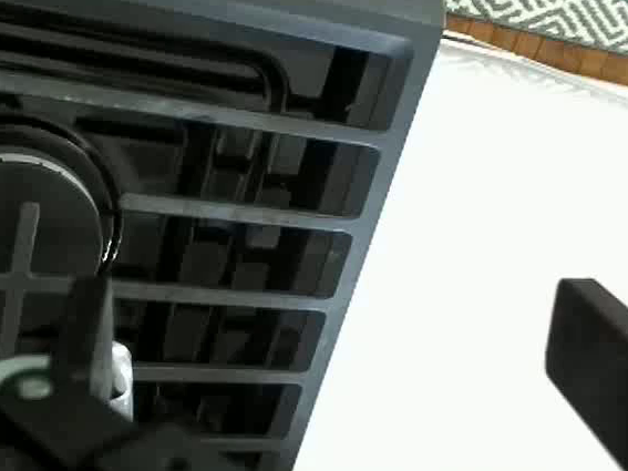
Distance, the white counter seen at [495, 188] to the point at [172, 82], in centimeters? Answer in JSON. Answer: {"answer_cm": 23.1}
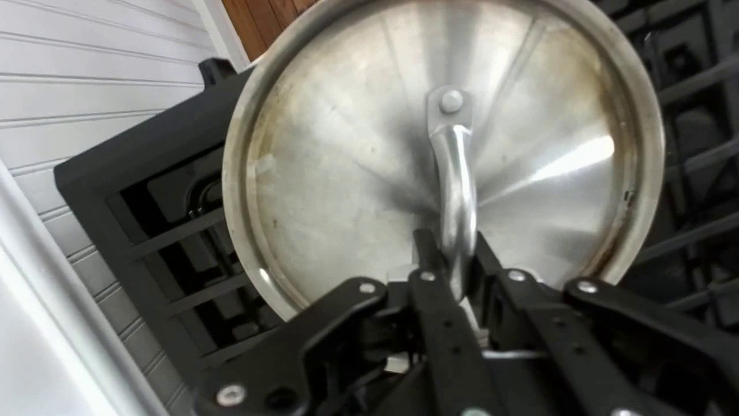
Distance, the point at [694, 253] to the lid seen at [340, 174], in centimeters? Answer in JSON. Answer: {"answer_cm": 30.4}
